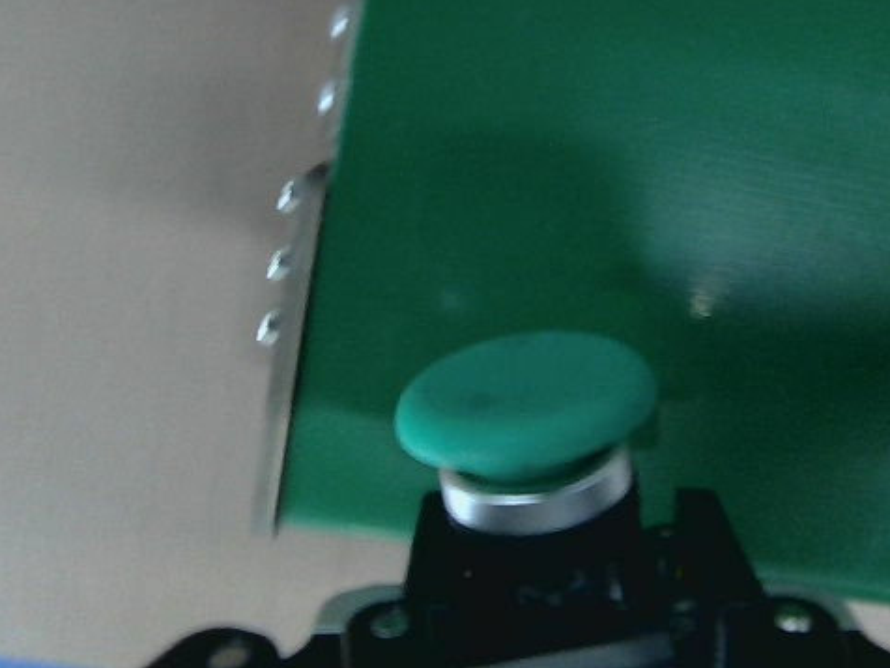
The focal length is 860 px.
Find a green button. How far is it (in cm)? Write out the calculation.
Location: (511, 408)
Opposite edges: (396, 433), (653, 382)
Size in pixels = √((653 - 396)² + (433 - 382)²) = 262 px
Actual size ≈ 4.4 cm
Depth = focal length · actual size / size in pixels = 860 · 4.4 / 262 = 14.4 cm
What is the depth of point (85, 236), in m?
0.243
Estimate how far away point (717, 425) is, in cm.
18.6
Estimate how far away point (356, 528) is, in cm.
18.7
